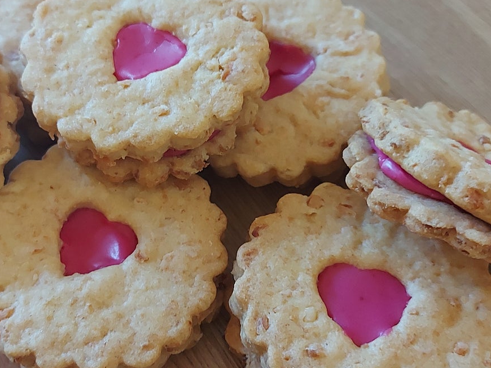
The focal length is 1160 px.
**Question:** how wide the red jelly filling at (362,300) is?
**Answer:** 2.0 centimeters.

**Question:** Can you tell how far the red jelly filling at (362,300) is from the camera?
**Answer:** 24.9 centimeters.

